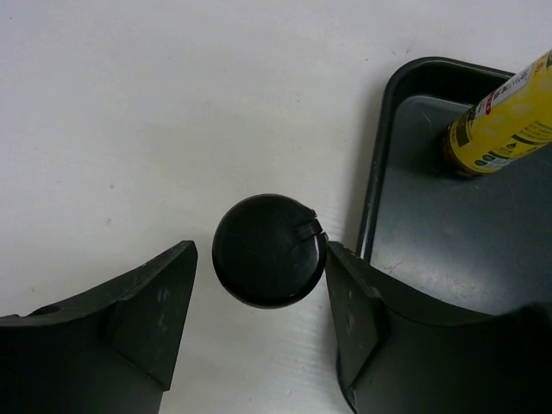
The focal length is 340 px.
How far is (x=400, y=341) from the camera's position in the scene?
0.200 feet

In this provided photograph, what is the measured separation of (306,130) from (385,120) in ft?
0.179

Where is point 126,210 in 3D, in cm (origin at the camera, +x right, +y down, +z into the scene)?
(-9.7, -0.1, 22.7)

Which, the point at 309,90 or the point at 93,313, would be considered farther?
the point at 309,90

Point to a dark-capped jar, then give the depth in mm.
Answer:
[267, 250], 119 mm

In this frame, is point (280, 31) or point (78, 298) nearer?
point (78, 298)

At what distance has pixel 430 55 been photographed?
25.8 centimetres

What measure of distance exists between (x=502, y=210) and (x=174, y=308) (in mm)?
233

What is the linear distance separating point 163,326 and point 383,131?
0.179 metres

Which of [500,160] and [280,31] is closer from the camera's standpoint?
[500,160]

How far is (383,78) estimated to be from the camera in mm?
252

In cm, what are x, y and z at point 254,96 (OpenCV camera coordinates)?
(-1.1, -8.5, 24.6)

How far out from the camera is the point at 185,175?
0.232m

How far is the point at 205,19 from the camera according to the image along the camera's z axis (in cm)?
25.8

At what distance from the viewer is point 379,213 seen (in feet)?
0.759

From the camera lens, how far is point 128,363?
8.1cm

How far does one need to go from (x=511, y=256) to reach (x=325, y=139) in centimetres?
15.2

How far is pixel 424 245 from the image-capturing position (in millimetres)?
228
